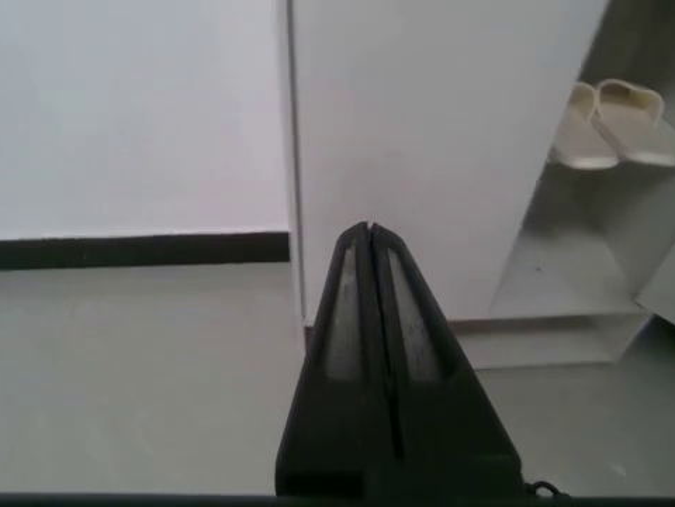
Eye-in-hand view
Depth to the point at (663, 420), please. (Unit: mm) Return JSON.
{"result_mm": 644}
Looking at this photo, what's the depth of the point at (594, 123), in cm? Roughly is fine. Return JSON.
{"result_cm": 54}
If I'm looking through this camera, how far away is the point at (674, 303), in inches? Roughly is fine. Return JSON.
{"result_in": 22}
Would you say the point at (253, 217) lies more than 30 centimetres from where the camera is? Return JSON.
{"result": true}
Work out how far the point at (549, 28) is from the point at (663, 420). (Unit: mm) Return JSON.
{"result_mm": 585}
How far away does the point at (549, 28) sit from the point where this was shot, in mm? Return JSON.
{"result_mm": 341}
